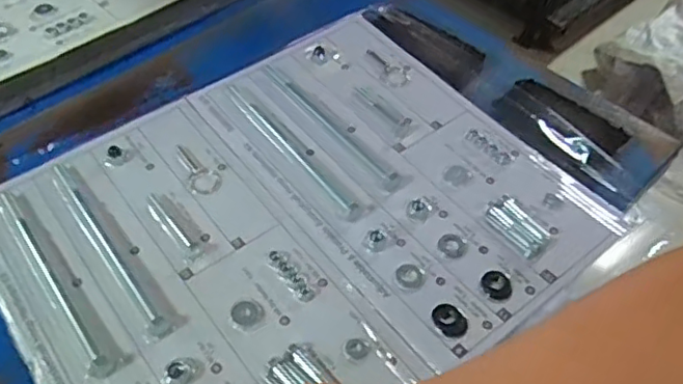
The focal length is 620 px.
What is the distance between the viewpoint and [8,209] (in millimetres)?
589

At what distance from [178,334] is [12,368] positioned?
14.2 centimetres

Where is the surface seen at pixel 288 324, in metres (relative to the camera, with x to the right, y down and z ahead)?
(-0.044, 0.109, 0.515)

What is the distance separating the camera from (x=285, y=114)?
2.222 ft

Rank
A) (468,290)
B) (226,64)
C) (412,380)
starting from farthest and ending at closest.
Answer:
(226,64)
(468,290)
(412,380)

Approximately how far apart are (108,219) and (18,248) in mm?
80

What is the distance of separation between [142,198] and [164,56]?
252 millimetres

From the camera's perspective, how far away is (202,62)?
2.610ft

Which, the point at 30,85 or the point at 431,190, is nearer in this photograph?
the point at 431,190

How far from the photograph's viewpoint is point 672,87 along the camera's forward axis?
241.3 cm

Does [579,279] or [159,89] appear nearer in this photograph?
[579,279]

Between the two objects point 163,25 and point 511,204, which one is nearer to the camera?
point 511,204

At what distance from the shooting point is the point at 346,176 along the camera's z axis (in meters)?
0.624

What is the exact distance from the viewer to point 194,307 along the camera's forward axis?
0.523 metres

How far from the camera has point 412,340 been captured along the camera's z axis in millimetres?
508

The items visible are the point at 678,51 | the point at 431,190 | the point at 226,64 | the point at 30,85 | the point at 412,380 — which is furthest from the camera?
the point at 678,51

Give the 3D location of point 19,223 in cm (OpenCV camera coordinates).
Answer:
(-29.8, 2.9, 57.9)

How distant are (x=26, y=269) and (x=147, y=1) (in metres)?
0.419

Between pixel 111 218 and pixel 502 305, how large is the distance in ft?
1.190

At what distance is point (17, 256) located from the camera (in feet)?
1.824

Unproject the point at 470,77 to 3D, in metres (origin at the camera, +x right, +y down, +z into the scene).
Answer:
(0.150, -0.133, 0.727)

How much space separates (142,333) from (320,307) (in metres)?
0.146

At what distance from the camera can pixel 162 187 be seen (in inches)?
23.96
